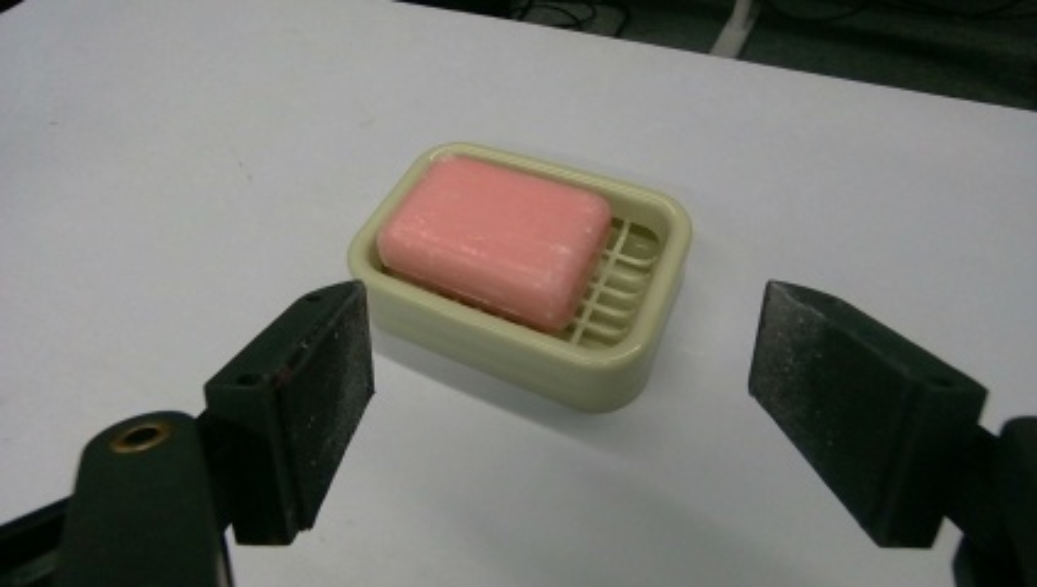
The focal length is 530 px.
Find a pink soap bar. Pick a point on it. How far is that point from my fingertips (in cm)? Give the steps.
Where the fingertips would meet: pixel (559, 324), depth ≈ 11.2 cm
Pink soap bar: pixel (495, 233), depth ≈ 18.9 cm
Forward = object depth − fingertip depth = 18.9 − 11.2 = 7.7 cm
Right of the fingertips ≈ -1.7 cm
Down from the fingertips ≈ -2.8 cm
Distance = √(forward² + right² + down²) = √(7.7² + (-1.7)² + (-2.8)²) = 8.4 cm
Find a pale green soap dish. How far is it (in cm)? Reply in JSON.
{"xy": [585, 365], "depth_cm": 17.3}
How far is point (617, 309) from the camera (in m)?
0.207
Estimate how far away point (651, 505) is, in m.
0.177
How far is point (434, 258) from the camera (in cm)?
19.0
